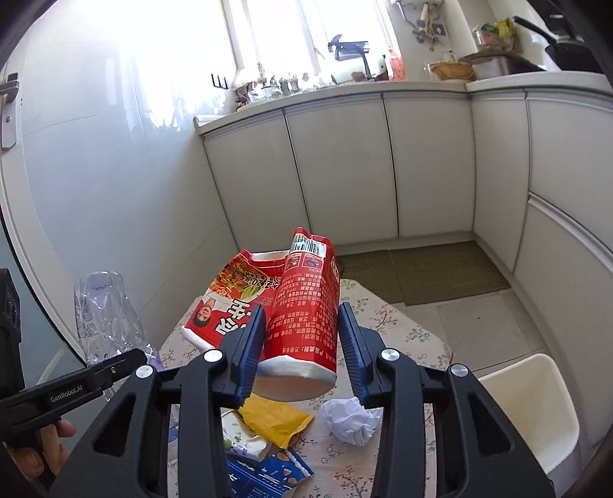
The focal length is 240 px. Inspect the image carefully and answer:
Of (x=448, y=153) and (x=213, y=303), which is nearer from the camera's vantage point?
(x=213, y=303)

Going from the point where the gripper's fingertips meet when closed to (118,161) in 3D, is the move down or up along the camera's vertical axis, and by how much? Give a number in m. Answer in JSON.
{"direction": "up", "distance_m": 0.315}

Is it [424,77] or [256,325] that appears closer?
[256,325]

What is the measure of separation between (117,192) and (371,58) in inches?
54.29

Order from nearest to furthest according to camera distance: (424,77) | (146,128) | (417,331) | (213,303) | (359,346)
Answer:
(359,346)
(213,303)
(417,331)
(146,128)
(424,77)

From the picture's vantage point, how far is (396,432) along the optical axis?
0.142 ft

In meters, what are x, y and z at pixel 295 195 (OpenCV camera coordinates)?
(-0.026, -0.255, 1.019)

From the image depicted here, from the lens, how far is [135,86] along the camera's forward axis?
1.669 feet

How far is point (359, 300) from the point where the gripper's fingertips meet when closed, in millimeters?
398

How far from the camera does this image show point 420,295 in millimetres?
810

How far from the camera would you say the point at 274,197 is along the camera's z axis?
104.1 centimetres

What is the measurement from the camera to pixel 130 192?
0.566 meters

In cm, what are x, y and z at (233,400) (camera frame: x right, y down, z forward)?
(-2.2, 4.7, 6.2)

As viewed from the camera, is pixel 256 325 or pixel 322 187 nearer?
pixel 256 325

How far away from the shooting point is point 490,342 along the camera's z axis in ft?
1.744

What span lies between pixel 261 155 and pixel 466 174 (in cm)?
91.2

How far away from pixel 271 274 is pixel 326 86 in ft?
5.033

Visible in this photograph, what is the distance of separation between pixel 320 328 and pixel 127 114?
85.4cm

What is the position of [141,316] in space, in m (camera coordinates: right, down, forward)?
(-0.482, 0.190, 0.576)

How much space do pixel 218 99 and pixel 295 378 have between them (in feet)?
4.640

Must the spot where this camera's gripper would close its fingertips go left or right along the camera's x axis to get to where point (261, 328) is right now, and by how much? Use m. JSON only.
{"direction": "left", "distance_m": 0.020}

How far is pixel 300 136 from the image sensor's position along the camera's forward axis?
0.881 meters

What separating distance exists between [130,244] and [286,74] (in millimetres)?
1397

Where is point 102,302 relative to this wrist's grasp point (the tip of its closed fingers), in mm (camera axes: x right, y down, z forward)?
(-173, 6, 17)

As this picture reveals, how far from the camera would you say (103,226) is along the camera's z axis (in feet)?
1.546

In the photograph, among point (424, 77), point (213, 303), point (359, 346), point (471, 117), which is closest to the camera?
point (359, 346)

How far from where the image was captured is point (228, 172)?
1.009 metres
